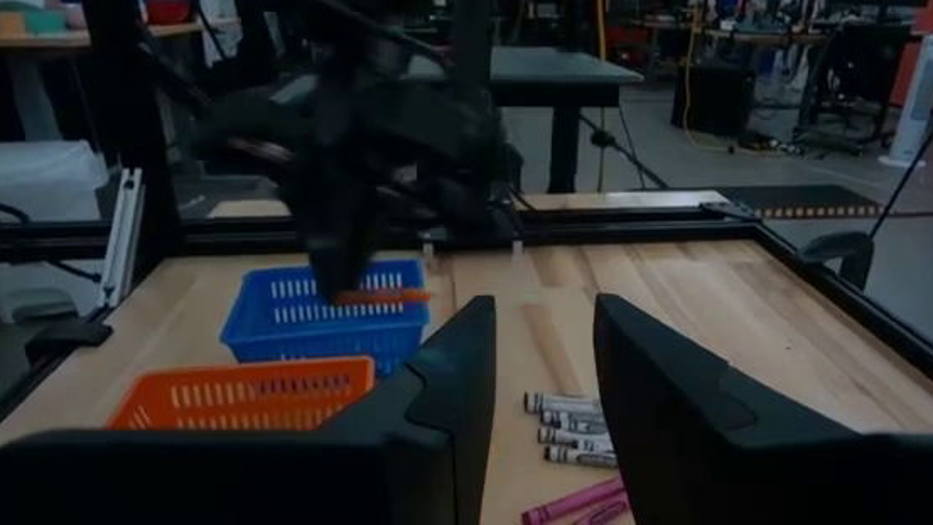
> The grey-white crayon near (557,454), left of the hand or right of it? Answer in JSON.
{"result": "right"}
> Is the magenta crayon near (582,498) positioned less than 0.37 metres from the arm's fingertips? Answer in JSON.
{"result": true}
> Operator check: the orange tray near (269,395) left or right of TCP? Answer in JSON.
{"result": "left"}
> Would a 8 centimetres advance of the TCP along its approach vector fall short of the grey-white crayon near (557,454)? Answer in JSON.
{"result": true}
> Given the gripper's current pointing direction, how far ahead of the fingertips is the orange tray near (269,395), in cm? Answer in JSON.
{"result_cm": 21.1}
